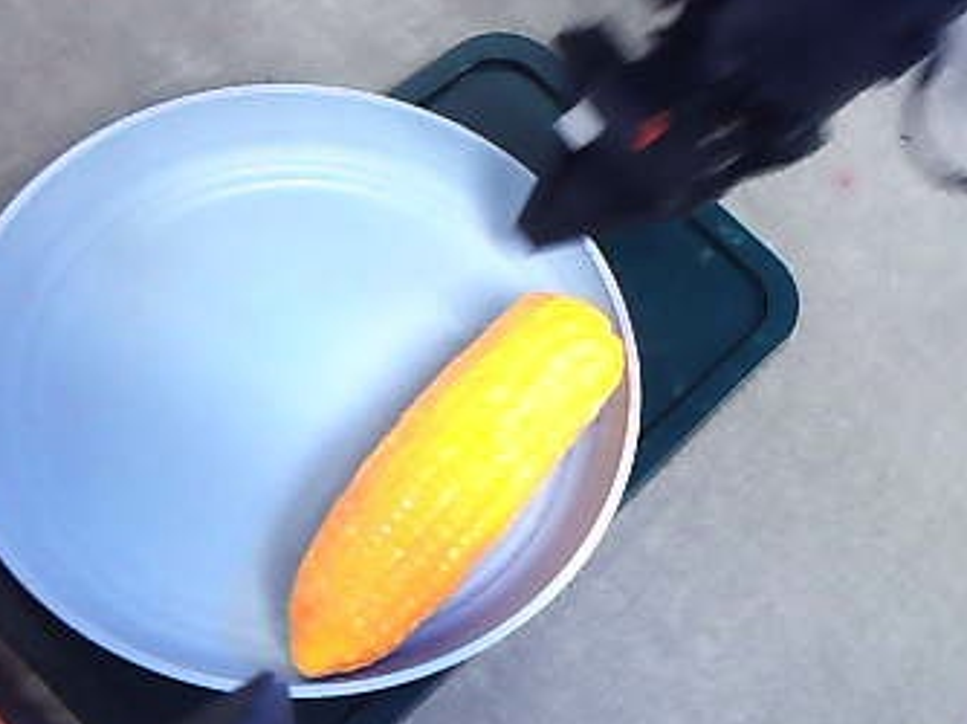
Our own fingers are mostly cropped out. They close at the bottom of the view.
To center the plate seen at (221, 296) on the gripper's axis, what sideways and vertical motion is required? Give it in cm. 13.9 left, then 5.2 down
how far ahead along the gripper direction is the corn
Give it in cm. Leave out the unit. 25.2
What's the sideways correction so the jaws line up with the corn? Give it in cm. 4.8 left
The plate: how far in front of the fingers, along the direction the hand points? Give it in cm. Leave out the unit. 30.9
